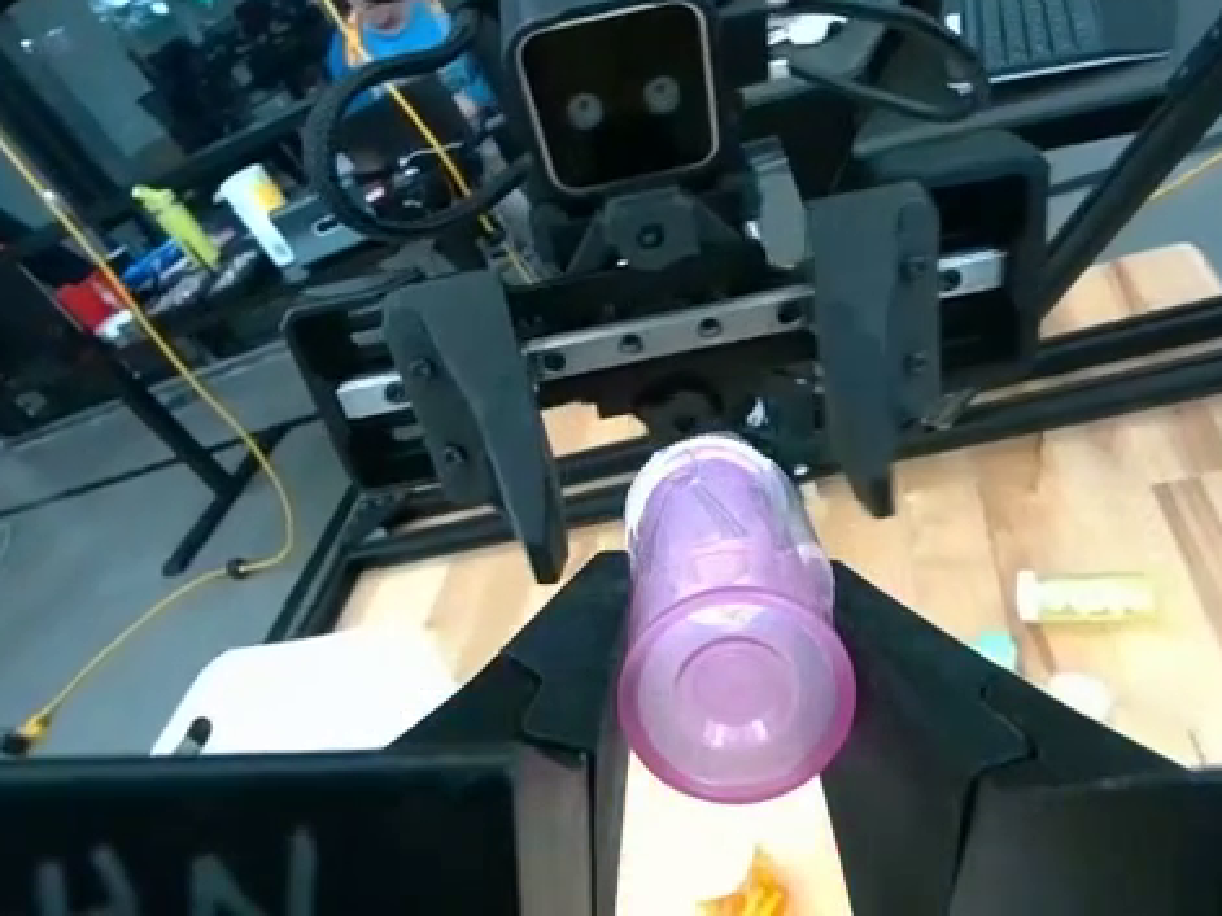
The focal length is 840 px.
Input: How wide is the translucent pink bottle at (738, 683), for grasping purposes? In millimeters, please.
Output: 19 mm
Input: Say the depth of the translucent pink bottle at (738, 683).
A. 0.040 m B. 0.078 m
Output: B.
